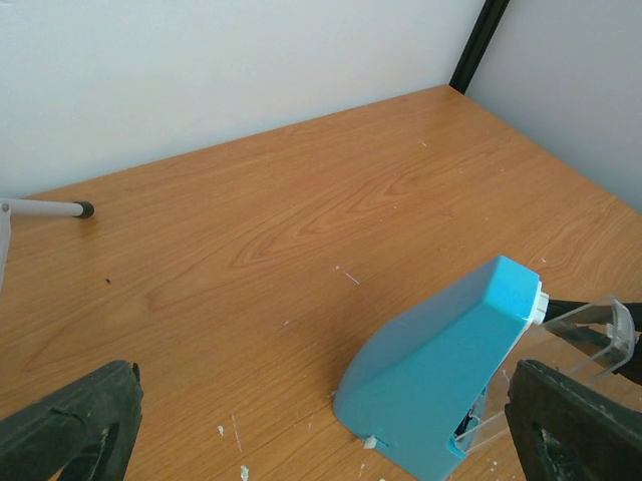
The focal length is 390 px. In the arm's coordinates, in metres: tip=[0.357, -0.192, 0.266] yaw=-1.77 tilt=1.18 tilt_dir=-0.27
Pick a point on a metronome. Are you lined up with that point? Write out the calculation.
Metronome: pixel (451, 367)
Going straight down, the gripper lands: below the picture
Error right in the picture ≈ 0.098 m
Error up in the picture ≈ 0.066 m
Picture right, in the arm's axes = (cos(yaw), sin(yaw)) = (cos(-1.77), sin(-1.77)) = (-0.198, -0.980)
Picture up, in the arm's axes = (-sin(yaw), cos(yaw)) = (0.980, -0.198)
Move = error right · picture right + error up · picture up = 0.098 · (-0.198, -0.980) + 0.066 · (0.980, -0.198) = (0.045, -0.109) m
New position = tip + move = (0.357, -0.192) + (0.045, -0.109) = (0.402, -0.301) m
Length of the move = √(0.045² + (-0.109)²) = 0.118 m
Lined up (within 0.02 m)? 0.118 ≥ 0.02, so no
